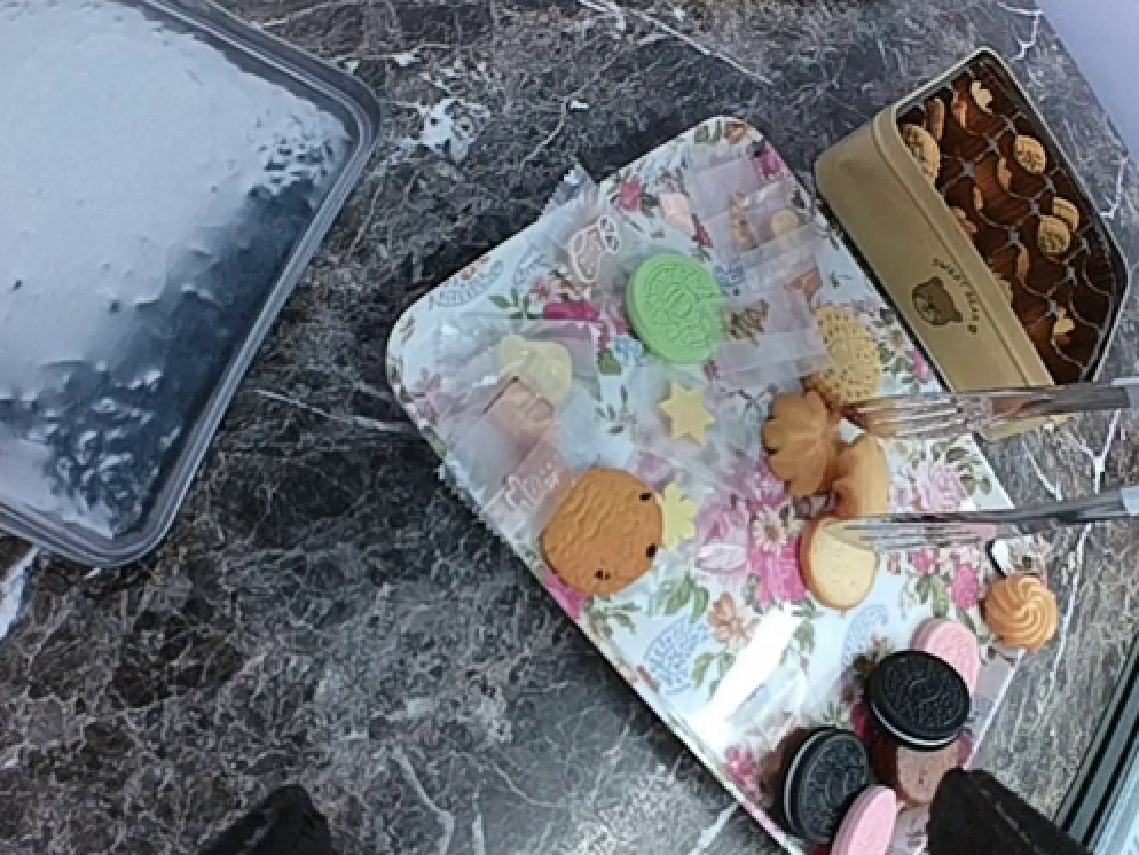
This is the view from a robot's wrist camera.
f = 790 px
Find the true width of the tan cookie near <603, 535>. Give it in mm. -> The tan cookie near <603, 535>: about 37 mm.
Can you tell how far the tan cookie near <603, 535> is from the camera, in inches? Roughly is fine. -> That's 10 in.
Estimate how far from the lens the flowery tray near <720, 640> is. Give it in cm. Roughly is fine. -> 28 cm or so.
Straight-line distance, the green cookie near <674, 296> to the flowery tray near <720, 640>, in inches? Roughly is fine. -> Somewhere around 5 in.
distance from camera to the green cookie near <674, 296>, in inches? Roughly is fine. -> It's 12 in away.
